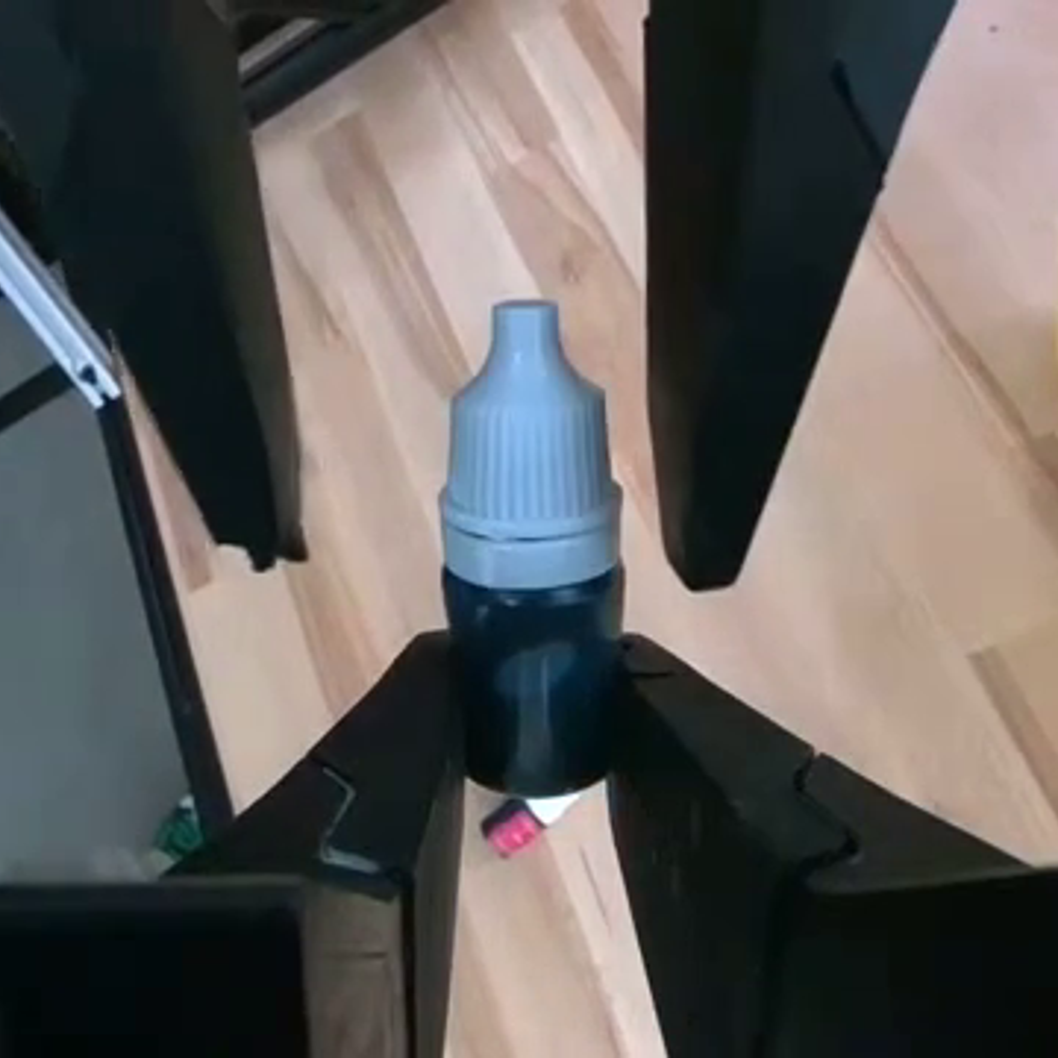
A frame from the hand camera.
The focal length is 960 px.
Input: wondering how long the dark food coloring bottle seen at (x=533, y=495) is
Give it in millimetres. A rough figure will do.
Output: 47 mm.
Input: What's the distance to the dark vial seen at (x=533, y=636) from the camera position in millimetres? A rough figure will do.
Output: 88 mm.
